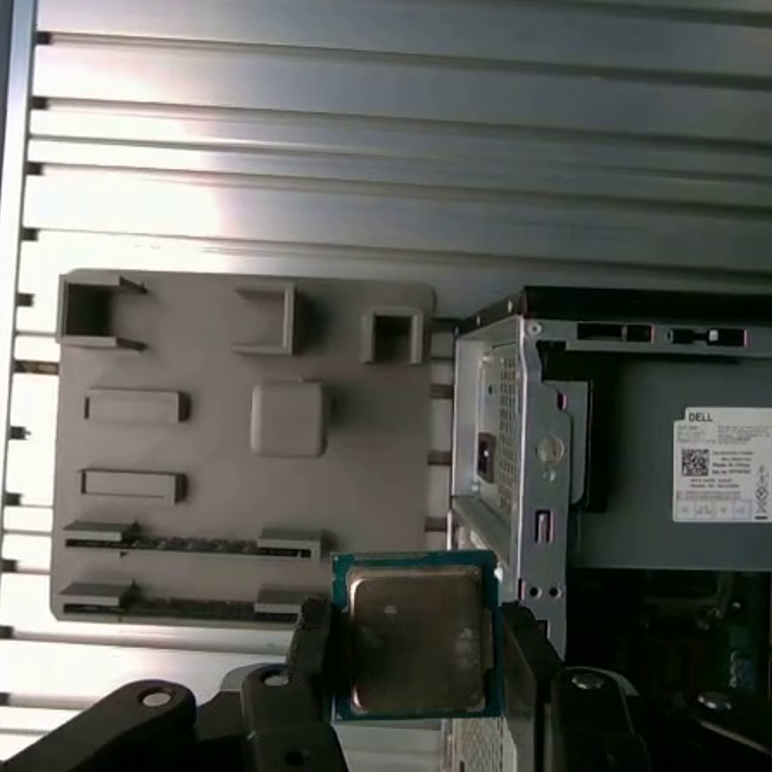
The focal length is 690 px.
- Compared to 0.1m, is the grey parts tray at (240,513) wider?
A: No
B: Yes
- B
- Estimate how far from the lens the grey parts tray at (240,513) is.
A: 0.805m
B: 0.568m
C: 0.400m
D: 1.143m
- C
